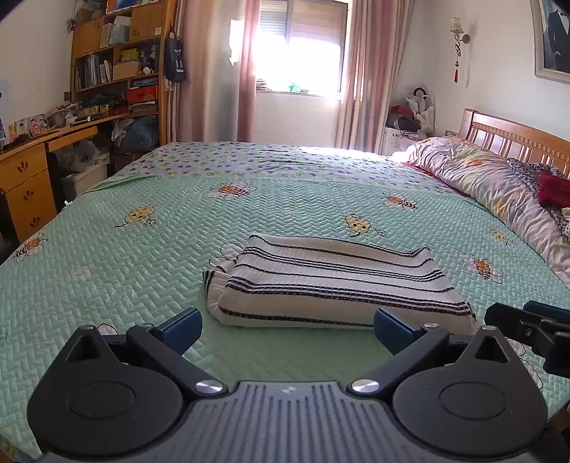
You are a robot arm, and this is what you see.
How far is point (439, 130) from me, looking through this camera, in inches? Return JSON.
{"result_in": 83.3}
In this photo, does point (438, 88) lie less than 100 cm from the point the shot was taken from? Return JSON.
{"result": false}
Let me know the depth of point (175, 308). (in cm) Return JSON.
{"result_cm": 38.1}
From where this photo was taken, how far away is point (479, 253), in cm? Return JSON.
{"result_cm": 62.8}
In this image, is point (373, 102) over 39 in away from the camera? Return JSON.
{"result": true}
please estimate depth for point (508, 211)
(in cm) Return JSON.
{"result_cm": 82.0}
